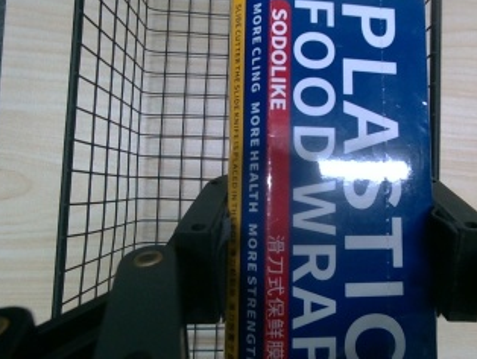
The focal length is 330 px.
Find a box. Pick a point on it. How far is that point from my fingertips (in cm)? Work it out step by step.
Where the fingertips would meet: pixel (316, 198), depth ~ 11.4 cm
Box: pixel (330, 181), depth ~ 8.0 cm
Ahead = object depth - fingertip depth = 8.0 - 11.4 = -3.4 cm
Right of the fingertips ~ 0.0 cm
Down from the fingertips ~ -0.6 cm
Straight-line distance = sqrt(ahead**2 + right**2 + down**2) = sqrt((-3.4)**2 + 0.0**2 + (-0.6)**2) = 3.5 cm
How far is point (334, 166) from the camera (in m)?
0.081
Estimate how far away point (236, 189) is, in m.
0.081
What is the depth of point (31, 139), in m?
0.200
